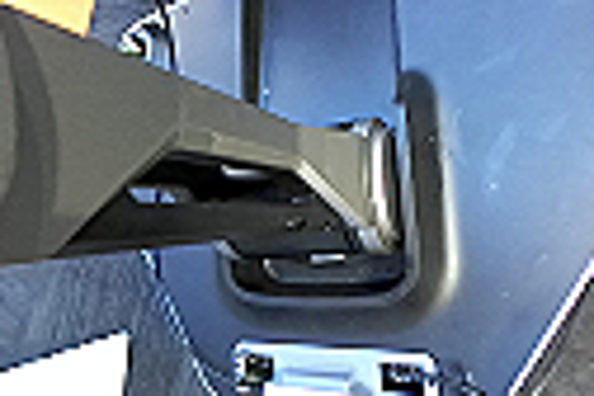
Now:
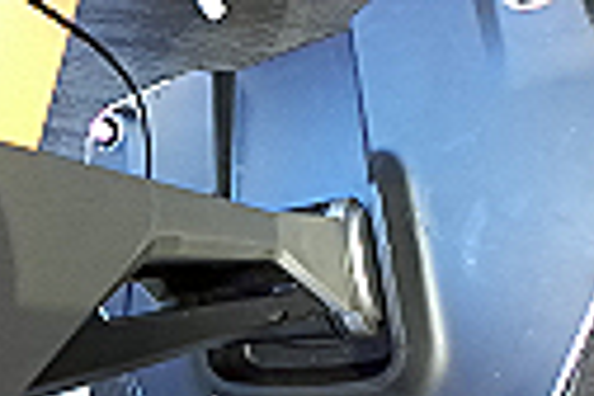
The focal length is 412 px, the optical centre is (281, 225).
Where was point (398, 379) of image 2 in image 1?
[408, 294]
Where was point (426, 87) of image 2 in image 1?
[466, 1]
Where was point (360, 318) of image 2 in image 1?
[374, 233]
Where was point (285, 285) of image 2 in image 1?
[304, 196]
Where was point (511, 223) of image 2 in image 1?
[539, 149]
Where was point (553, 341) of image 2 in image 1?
[566, 267]
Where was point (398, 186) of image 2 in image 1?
[426, 108]
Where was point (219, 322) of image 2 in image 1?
[239, 218]
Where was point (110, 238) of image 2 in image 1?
[140, 120]
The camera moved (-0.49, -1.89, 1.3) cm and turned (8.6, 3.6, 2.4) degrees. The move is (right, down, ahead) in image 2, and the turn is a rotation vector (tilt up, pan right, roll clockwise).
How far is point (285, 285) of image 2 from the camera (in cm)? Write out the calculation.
Match in image 1: (304, 196)
Lens distortion: small
Without the rotation = (304, 196) rotated by (-8.6, -3.6, -2.4) degrees = (278, 258)
Shift in y = 258 - 285 = -27 px
Pixels from centre = 258 - 225 = 33 px
Depth = (focal length * move down - pixels from centre * move ahead) / shift = (412 * (-1.89) - 33 * 1.3) / (-27) = (-778.68 - 42.9) / (-27) = -821.58 / (-27) = 30.4 cm
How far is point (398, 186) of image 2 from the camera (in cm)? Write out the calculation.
Match in image 1: (426, 108)
Lens distortion: small
Without the rotation = (426, 108) rotated by (-8.6, -3.6, -2.4) degrees = (390, 169)
Shift in y = 169 - 186 = -17 px
Pixels from centre = 169 - 225 = -56 px
Depth = (focal length * move down - pixels from centre * move ahead) / shift = (412 * (-1.89) - (-56) * 1.3) / (-17) = (-778.68 - (-72.8)) / (-17) = -705.88 / (-17) = 41.5 cm
